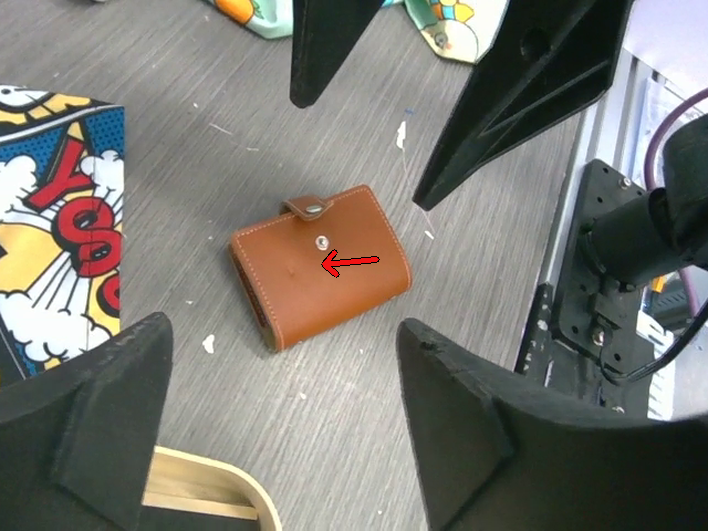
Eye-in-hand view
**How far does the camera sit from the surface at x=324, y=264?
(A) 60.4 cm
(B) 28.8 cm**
B

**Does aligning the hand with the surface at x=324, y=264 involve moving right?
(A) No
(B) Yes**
B

